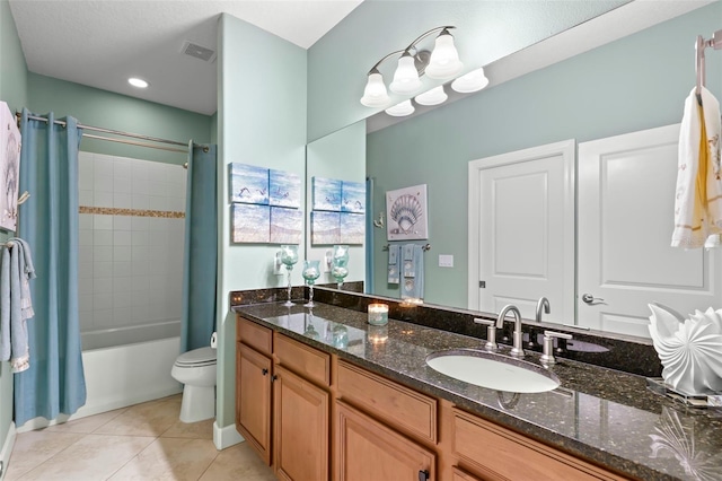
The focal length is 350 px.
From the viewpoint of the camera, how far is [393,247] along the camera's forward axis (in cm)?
195

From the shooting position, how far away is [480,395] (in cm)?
89

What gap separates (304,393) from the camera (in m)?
1.52

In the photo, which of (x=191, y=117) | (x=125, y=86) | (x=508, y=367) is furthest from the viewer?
(x=191, y=117)

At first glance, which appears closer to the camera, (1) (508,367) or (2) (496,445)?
(2) (496,445)

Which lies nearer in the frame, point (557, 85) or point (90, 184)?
point (557, 85)

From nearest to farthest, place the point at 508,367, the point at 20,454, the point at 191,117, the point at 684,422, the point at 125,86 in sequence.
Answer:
the point at 684,422, the point at 508,367, the point at 20,454, the point at 125,86, the point at 191,117

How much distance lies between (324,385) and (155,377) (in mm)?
2180

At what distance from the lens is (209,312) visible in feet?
9.59

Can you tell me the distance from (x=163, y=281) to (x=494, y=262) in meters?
3.42

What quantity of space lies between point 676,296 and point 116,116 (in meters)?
4.18

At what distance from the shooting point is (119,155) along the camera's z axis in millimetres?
3406

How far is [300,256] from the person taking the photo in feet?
8.38

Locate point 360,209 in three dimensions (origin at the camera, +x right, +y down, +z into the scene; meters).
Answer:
(0.00, -0.19, 2.18)

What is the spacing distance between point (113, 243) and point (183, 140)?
1.25m

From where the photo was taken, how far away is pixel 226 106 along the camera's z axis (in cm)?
222

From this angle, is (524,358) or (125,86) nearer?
(524,358)

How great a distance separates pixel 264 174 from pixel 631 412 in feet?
7.14

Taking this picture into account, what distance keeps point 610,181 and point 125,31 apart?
2.93 m

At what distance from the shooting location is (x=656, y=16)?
106cm

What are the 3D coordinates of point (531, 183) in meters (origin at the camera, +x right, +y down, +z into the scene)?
(0.64, -0.21, 1.32)

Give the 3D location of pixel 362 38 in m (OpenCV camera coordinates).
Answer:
(0.01, -1.22, 2.14)

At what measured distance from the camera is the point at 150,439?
2.26 m
